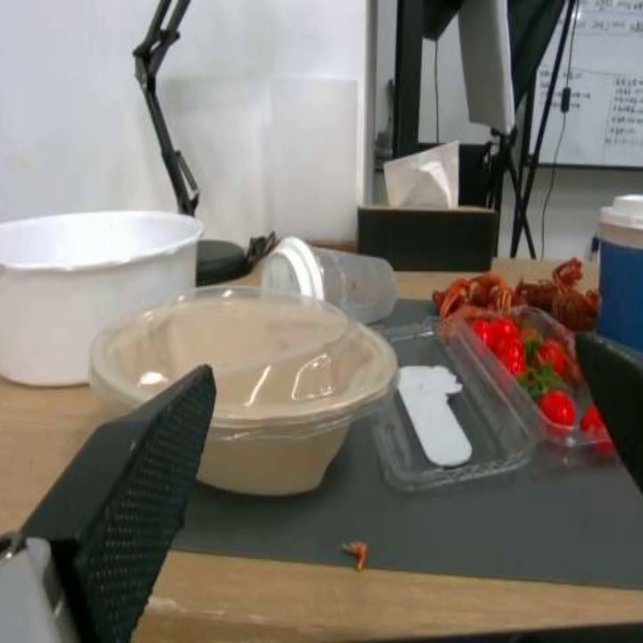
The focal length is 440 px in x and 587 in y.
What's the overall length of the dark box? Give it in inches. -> 8.9 inches
